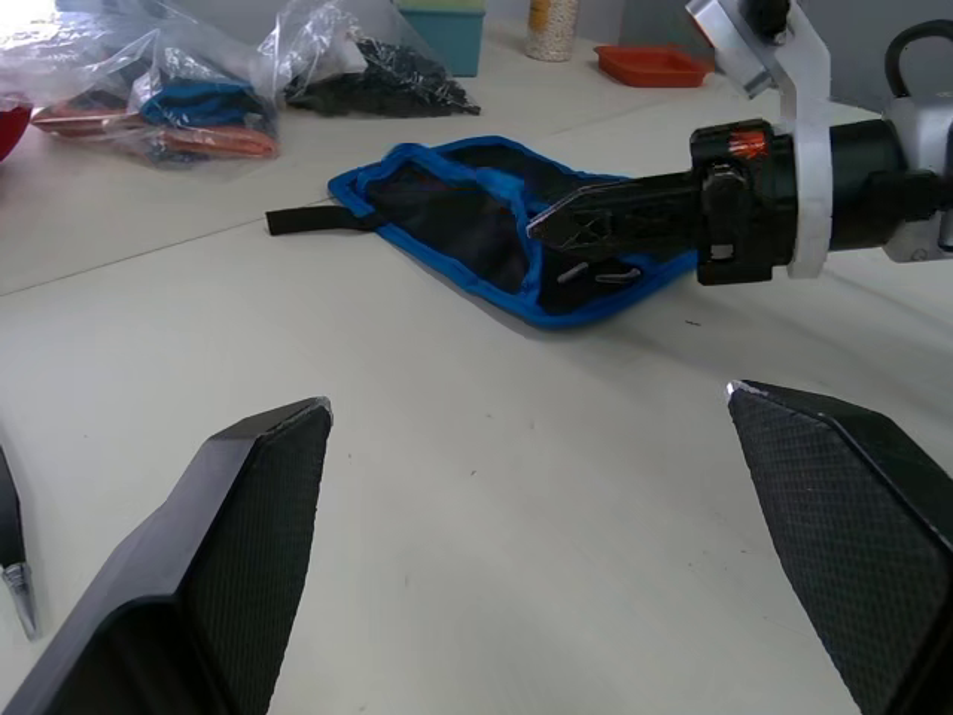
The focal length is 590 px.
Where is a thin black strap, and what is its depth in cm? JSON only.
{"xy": [313, 216], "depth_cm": 32.1}
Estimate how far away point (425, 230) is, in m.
0.320
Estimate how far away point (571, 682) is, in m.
0.147
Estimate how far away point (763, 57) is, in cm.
19.8
